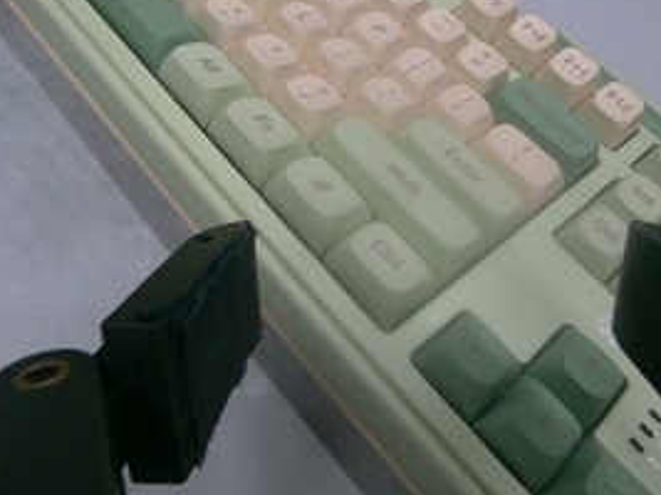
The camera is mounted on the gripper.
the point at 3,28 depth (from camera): 7.0 inches.
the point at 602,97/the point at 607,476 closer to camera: The point at 607,476.
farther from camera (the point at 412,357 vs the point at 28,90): The point at 28,90.
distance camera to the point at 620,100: 6.4 inches.
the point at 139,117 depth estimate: 5.6 inches.
